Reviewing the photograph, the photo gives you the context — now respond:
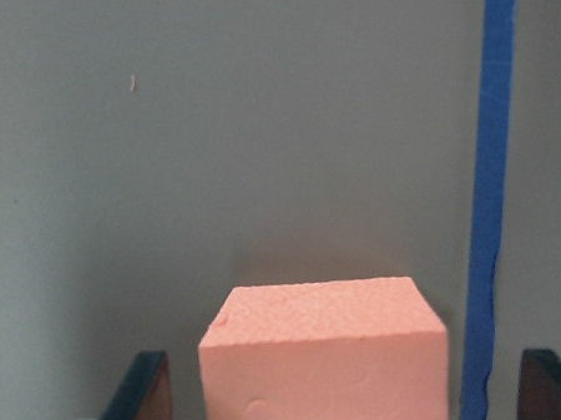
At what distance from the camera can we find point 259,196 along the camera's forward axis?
0.191 m

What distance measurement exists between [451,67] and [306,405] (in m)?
0.114

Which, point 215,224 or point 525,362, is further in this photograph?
point 215,224

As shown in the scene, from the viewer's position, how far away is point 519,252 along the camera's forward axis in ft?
0.613

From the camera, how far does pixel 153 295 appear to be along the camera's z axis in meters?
0.196

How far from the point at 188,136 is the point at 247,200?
0.028 metres

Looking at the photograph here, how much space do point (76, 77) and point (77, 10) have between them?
2.1cm

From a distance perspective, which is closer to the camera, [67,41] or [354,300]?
[354,300]

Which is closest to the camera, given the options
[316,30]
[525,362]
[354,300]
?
[525,362]

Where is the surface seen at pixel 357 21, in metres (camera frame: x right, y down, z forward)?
(0.024, -0.059, 0.184)

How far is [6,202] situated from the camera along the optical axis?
0.197 m

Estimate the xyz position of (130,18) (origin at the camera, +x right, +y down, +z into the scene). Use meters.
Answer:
(-0.048, -0.061, 0.188)

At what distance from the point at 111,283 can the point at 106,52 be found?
0.075m

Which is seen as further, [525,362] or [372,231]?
[372,231]

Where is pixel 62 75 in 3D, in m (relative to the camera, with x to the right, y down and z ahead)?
(-0.070, -0.043, 0.192)

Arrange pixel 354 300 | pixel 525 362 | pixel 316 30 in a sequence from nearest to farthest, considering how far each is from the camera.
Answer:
pixel 525 362, pixel 354 300, pixel 316 30

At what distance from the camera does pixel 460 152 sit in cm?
18.5

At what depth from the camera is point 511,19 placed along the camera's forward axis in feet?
0.592

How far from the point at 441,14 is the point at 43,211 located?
144mm

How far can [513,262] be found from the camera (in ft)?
0.614

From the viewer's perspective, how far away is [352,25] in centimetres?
18.4

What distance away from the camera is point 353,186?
189 millimetres

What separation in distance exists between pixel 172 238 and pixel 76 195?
0.114 ft
